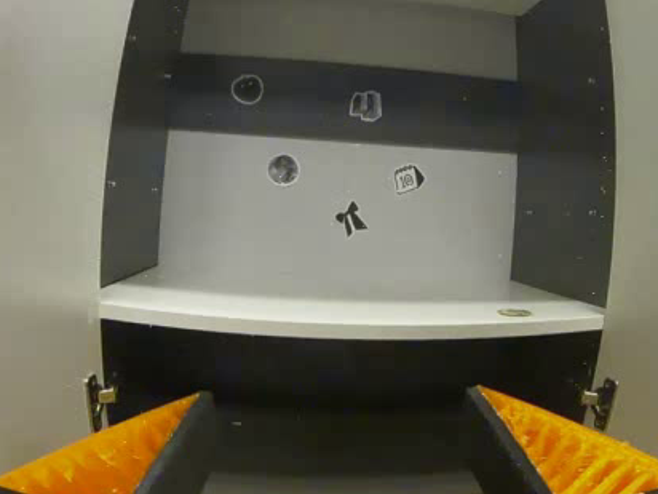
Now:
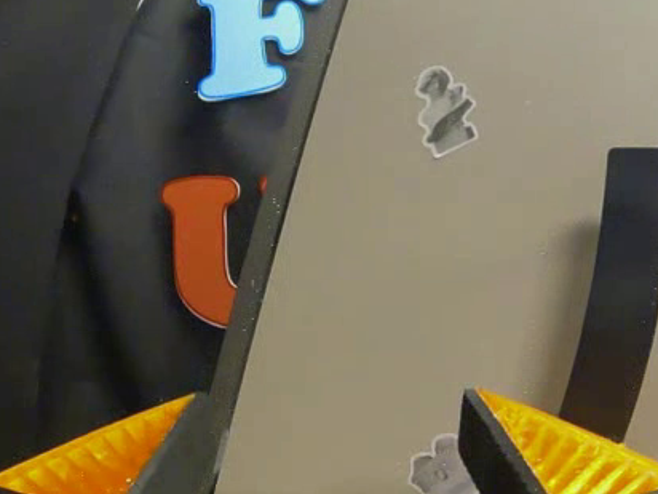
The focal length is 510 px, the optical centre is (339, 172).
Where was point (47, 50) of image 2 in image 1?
out of view
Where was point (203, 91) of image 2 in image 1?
hidden
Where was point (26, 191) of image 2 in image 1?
out of view
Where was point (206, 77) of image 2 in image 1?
hidden
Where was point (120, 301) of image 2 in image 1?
hidden
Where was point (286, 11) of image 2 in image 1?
out of view
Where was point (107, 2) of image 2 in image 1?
out of view
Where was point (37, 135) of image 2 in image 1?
out of view
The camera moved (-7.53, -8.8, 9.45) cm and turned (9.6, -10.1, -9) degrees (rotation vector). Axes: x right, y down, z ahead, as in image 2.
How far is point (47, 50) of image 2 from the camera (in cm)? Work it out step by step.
In image 1: out of view, so can't triangulate
Depth ≈ 71.3 cm
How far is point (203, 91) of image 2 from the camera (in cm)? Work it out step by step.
In image 1: hidden, so can't triangulate
Depth ≈ 91.5 cm
